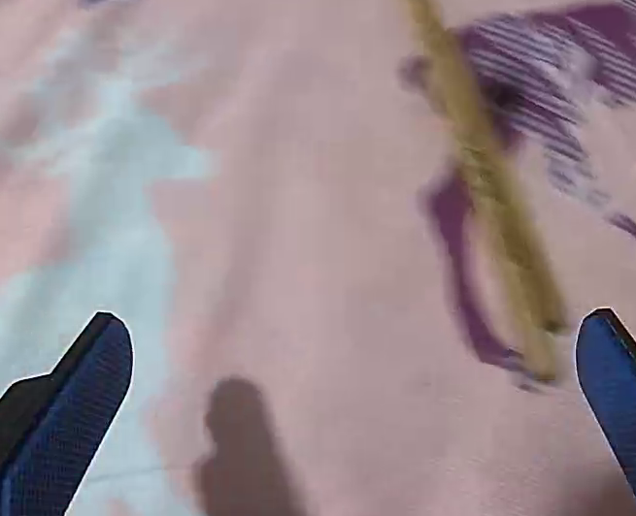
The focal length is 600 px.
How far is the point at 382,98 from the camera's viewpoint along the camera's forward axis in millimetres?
193

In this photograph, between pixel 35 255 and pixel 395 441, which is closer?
pixel 395 441

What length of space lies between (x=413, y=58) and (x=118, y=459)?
0.528 feet

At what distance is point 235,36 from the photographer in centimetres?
20.8

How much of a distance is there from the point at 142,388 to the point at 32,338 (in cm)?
3.6

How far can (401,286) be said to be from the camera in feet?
0.529

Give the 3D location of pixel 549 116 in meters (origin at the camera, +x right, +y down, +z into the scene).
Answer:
(0.079, -0.047, 0.190)

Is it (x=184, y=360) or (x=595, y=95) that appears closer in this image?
(x=184, y=360)

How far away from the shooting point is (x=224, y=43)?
20.6cm

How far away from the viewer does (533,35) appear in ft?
0.686

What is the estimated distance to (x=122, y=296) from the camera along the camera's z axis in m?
0.160

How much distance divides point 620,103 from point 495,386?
11.8cm

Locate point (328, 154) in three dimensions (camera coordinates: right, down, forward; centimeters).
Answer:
(0.3, -3.2, 18.3)

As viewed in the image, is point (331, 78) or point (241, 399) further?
point (331, 78)

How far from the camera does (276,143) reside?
0.185 metres

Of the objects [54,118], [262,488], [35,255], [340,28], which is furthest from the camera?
[340,28]

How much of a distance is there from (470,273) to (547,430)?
0.049m

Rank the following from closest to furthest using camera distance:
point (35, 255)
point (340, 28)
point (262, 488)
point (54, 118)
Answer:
point (262, 488) < point (35, 255) < point (54, 118) < point (340, 28)

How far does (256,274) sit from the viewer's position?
6.44 inches

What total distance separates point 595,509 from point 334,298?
0.089 m

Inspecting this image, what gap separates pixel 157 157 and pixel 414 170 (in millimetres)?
80

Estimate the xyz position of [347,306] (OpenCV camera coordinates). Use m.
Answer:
(0.008, 0.013, 0.159)

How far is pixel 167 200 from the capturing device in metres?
0.175
